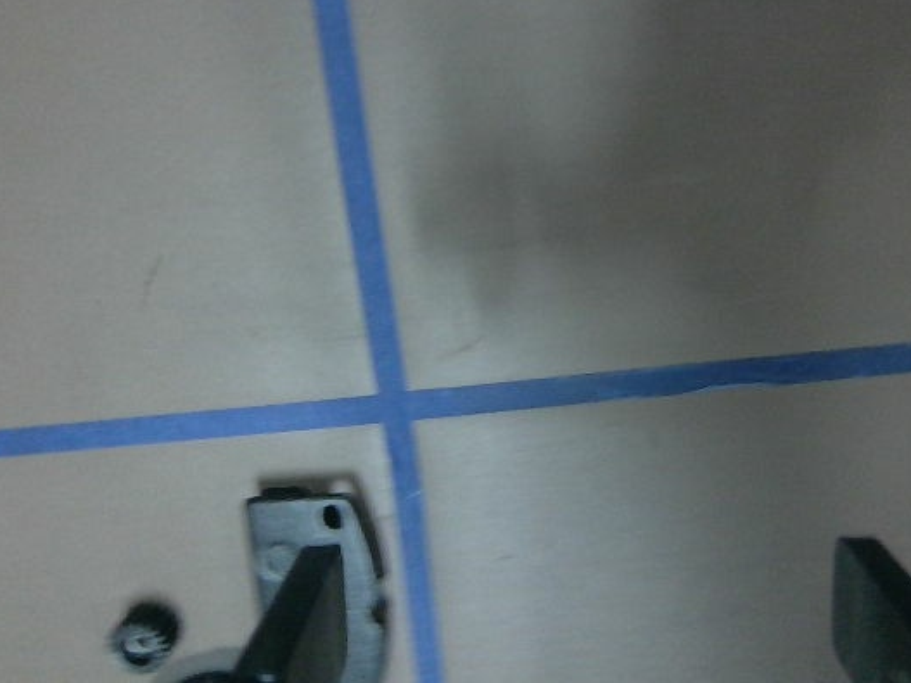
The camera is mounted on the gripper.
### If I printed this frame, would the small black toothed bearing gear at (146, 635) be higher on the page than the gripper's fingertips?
no

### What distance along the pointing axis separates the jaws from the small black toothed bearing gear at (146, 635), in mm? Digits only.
106

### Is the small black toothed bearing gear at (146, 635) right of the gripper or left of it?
left

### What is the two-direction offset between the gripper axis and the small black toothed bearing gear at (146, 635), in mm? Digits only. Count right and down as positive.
-143, 81

